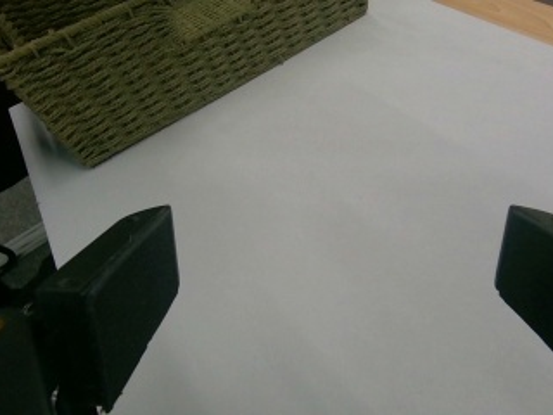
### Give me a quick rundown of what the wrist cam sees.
A woven basket sits at the top left of a white surface, partly cut off by the frame. Two dark gripper fingers come in from the left and right edges, with nothing between them. A strip of light wood shows in the top right corner.

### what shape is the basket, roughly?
Rectangular, with sloped sides.

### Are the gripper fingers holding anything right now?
No, nothing is between them.

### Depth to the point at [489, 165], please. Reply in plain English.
About 0.290 metres.

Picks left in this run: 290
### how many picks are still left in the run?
There are 290 picks left in this run.

